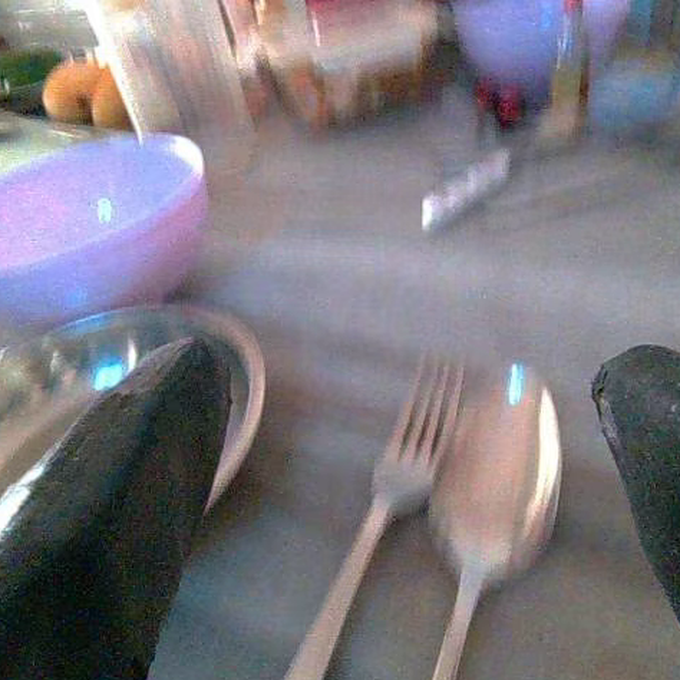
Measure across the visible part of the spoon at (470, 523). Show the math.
Physical size ≈ 3.3 cm
Endpoints: (431, 510), (542, 547)
Apparent size = √((542 - 431)² + (547 - 510)²) = 117 px
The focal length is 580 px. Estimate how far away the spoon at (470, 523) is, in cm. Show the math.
Distance = focal length · physical size / apparent size = 580 · 3.3 / 117 = 16.4 cm
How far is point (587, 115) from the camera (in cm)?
38.7
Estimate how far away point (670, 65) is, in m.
0.41
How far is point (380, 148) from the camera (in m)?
0.42
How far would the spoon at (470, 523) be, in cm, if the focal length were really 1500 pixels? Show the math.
Distance = focal length · physical size / apparent size = 1500 · 3.3 / 117 = 42.3 cm
